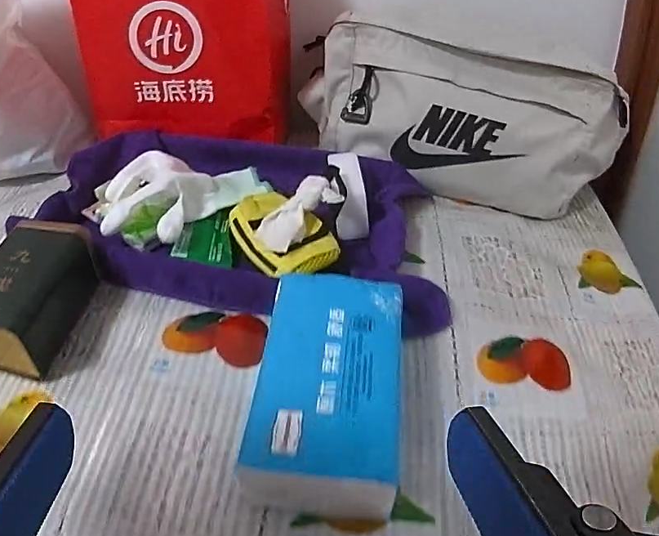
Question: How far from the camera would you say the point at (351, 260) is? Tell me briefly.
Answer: Depth: 451 mm.

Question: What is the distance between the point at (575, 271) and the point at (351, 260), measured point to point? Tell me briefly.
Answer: Estimated: 232 mm.

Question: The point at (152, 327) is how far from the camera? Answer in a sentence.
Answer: The point at (152, 327) sits about 385 mm away.

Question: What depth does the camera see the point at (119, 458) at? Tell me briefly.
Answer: 297 mm from the camera.

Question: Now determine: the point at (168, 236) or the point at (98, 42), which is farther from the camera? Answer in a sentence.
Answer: The point at (98, 42), it's more distant.

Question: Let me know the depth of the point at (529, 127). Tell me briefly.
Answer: Around 486 mm.

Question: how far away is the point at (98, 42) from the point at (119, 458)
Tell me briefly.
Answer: About 444 mm apart.

